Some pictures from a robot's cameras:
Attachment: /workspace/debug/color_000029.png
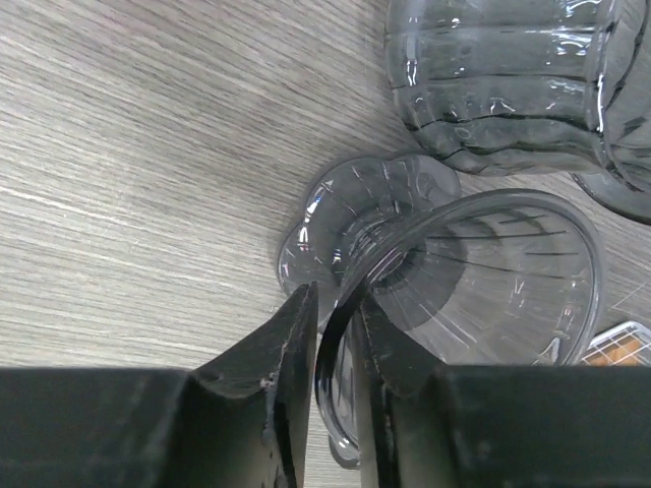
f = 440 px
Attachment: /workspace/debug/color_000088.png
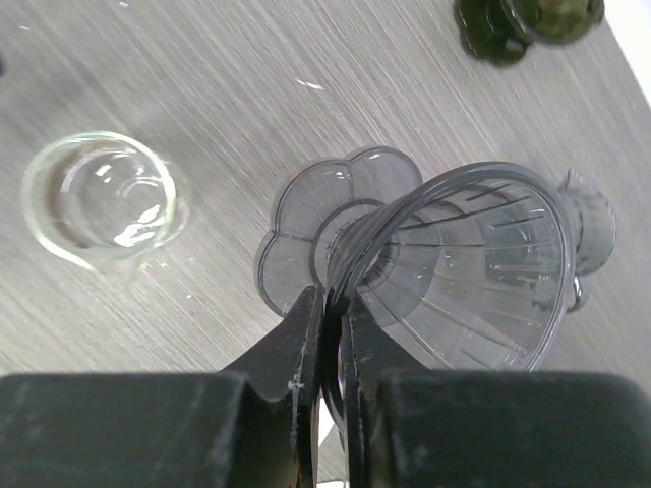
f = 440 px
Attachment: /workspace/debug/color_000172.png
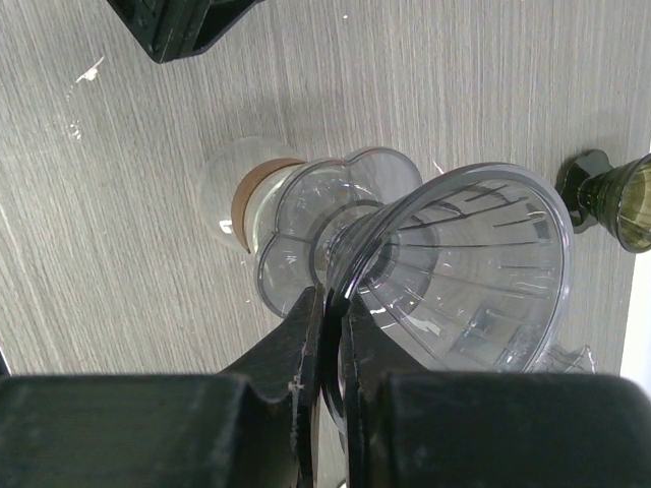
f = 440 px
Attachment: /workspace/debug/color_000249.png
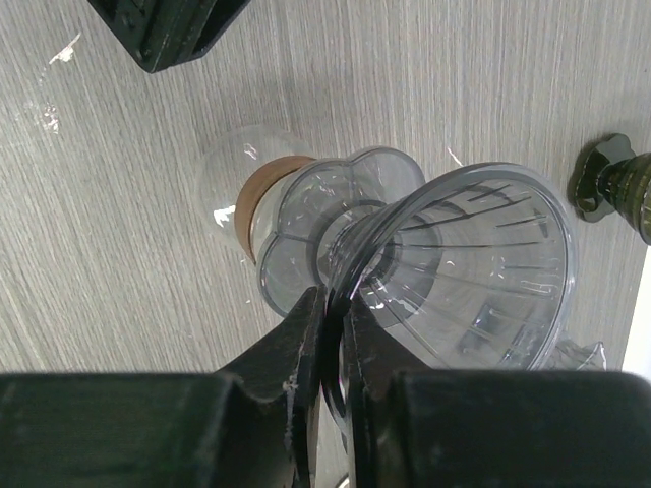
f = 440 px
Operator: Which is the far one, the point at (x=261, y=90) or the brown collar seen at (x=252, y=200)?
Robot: The point at (x=261, y=90) is the farther one.
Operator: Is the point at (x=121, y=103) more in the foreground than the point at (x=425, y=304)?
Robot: no
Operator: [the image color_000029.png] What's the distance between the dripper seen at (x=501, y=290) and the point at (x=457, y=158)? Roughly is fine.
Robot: My estimate is 0.06 m.
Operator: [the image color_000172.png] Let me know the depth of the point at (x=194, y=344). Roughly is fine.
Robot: Approximately 0.36 m.
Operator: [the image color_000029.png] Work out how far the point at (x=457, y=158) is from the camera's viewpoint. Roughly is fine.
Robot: Close to 0.17 m.
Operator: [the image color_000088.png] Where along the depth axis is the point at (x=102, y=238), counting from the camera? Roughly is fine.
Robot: About 0.36 m.
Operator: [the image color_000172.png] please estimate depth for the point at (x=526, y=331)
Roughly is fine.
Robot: Depth: 0.17 m.
